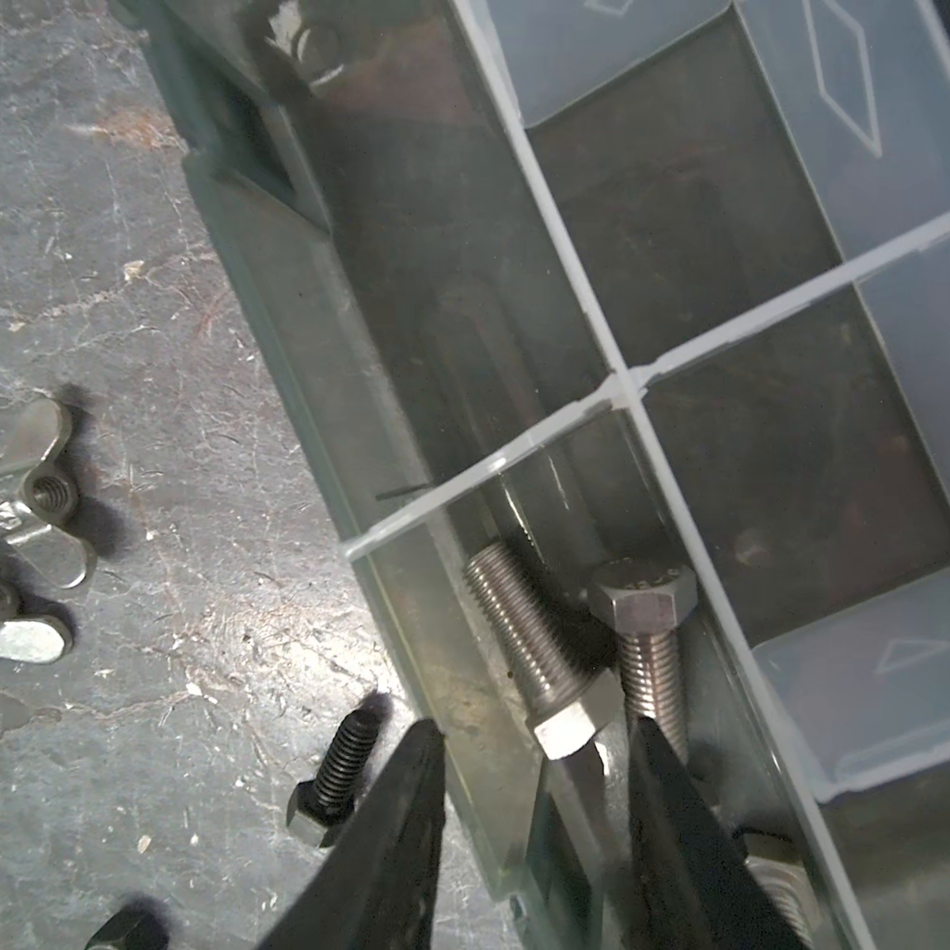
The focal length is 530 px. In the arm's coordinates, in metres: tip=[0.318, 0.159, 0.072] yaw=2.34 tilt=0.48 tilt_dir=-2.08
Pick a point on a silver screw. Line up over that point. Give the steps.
Silver screw: pixel (640, 598)
Going straight down, the gripper lands at: (553, 670)
Error right in the picture: about 0.021 m
Error up in the picture: about 0.019 m
Picture right, in the arm's axes = (cos(yaw), sin(yaw)) = (cos(2.34), sin(2.34)) = (-0.696, 0.718)
Picture up, in the arm's axes = (-sin(yaw), cos(yaw)) = (-0.718, -0.696)
Move = error right * picture right + error up * picture up = 0.021 * (-0.696, 0.718) + 0.019 * (-0.718, -0.696) = (-0.028, 0.002) m
New position = tip + move = (0.318, 0.159) + (-0.028, 0.002) = (0.290, 0.161) m
Length of the move = sqrt((-0.028)^2 + 0.002^2) = 0.028 m
Lined up before the move (within 0.02 m)? 0.028 >= 0.02, so no
